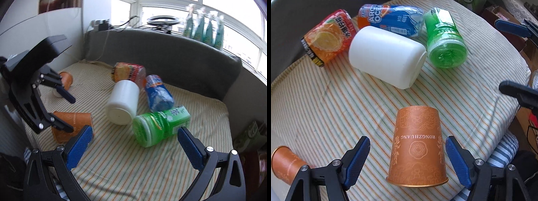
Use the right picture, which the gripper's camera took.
The green bottle at (445, 40) and the blue bottle at (390, 19) sit about 10.8 cm from each other.
Measured across, the orange paper cup at (418, 148) comes to 5.5 cm.
